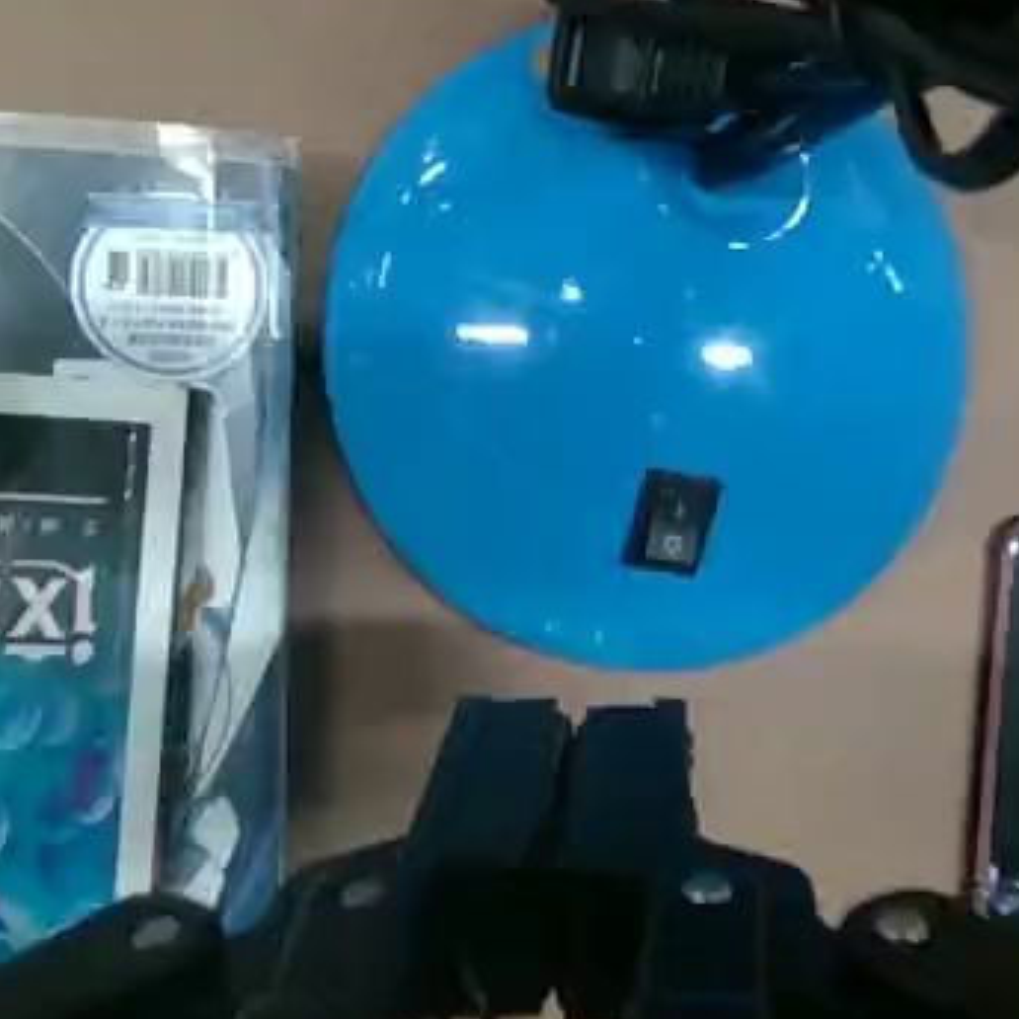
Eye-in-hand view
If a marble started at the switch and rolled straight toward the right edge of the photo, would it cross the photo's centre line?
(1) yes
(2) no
2
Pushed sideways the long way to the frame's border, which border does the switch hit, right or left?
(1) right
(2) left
2
